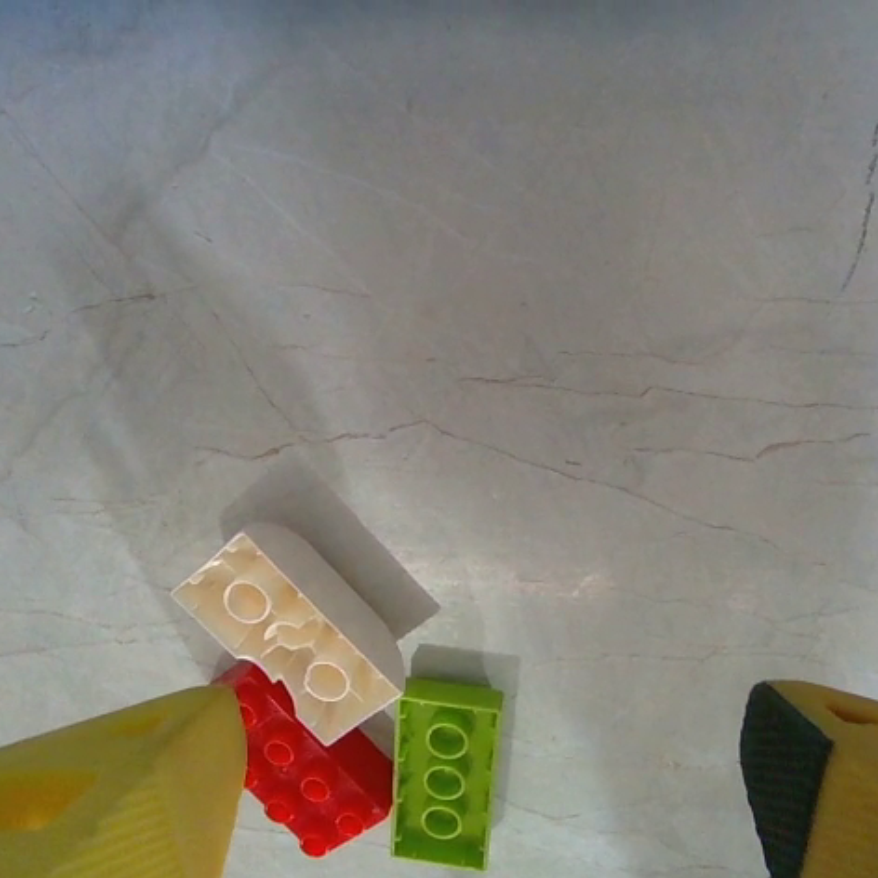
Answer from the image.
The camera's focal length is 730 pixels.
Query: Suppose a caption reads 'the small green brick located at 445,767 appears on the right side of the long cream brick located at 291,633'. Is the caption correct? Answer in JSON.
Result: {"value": "yes"}
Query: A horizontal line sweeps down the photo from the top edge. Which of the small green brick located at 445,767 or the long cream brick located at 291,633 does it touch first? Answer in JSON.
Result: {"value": "the long cream brick"}
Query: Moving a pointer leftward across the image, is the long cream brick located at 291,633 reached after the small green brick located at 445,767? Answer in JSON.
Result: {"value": "yes"}
